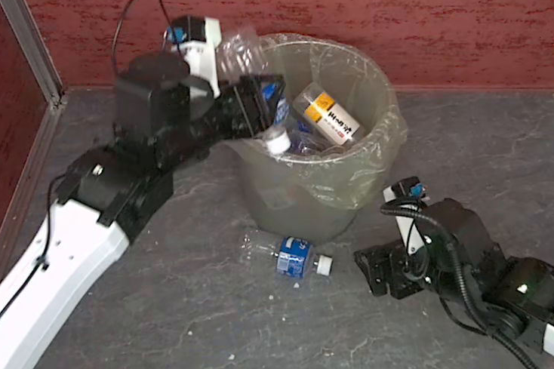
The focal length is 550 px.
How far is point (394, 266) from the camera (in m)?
0.689
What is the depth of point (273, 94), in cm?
66.7
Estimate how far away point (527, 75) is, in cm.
123.8
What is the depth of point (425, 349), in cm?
87.8
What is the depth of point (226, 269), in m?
0.967
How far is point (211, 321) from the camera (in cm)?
90.8
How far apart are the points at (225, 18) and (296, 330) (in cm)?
61.8
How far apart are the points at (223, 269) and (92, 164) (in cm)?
51.2
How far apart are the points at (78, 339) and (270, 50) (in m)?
0.567
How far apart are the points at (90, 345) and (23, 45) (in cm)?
64.1
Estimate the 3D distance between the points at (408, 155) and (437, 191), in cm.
9.7
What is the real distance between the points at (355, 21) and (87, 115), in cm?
61.4
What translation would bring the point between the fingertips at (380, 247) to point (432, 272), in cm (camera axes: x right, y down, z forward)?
4.1, 0.4, -13.9
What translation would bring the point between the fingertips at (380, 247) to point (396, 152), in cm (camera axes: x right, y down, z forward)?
3.3, -13.8, 4.5
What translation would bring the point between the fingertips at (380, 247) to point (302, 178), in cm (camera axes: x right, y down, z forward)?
-11.4, -10.3, -3.0
